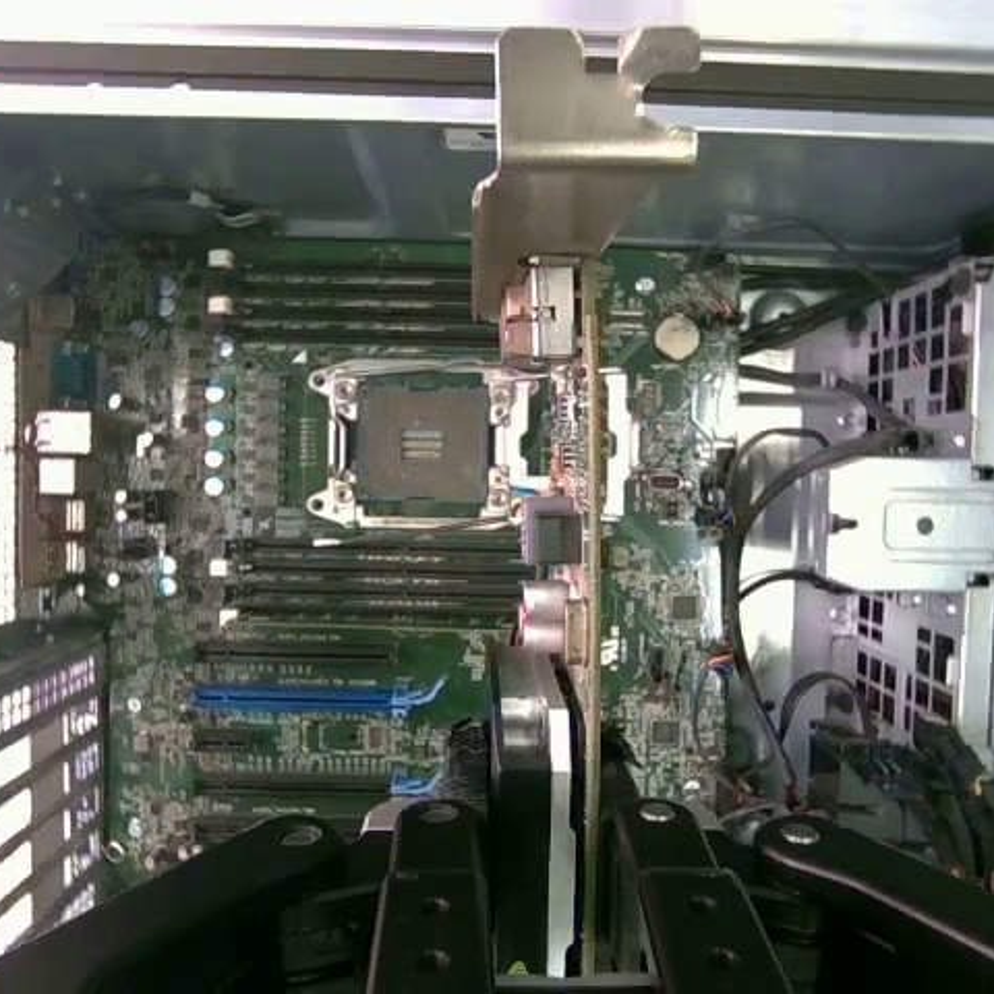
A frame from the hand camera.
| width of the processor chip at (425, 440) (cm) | 6.0 |
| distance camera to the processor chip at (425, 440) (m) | 0.363 |
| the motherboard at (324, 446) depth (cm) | 36.4 |
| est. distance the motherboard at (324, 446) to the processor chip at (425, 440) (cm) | 4.5 |
